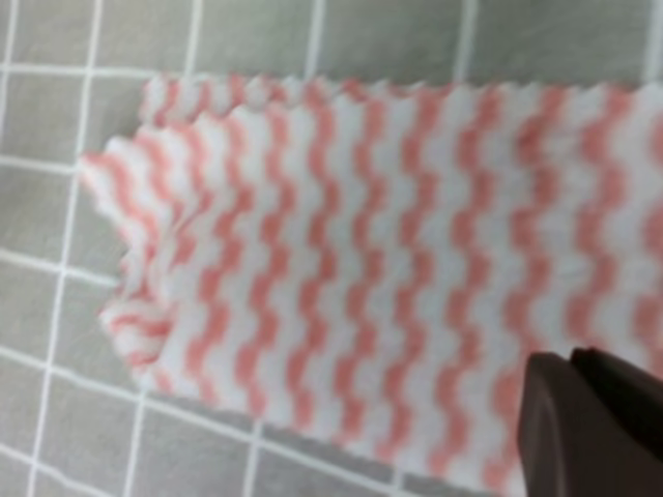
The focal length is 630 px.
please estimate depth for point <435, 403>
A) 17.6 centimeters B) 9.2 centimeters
A
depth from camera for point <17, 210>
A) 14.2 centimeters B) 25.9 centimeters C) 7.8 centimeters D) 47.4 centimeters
B
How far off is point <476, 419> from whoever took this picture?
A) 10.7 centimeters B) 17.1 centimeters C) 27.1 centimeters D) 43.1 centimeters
B
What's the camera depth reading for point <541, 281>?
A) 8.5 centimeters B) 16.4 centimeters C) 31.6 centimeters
B
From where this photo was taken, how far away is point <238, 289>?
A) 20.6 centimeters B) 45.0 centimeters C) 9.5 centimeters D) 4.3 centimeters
A
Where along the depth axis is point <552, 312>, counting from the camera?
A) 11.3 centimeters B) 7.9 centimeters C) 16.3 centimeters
C
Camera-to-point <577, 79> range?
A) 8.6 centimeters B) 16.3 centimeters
B
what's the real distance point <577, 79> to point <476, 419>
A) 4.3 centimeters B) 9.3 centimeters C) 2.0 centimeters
B
